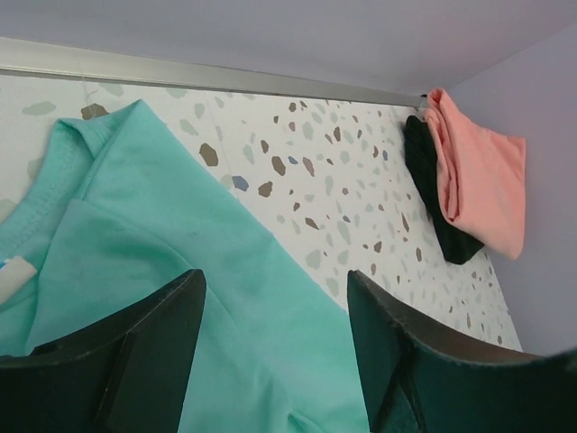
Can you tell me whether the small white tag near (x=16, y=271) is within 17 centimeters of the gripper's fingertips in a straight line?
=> Yes.
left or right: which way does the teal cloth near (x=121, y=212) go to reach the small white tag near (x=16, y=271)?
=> Left.
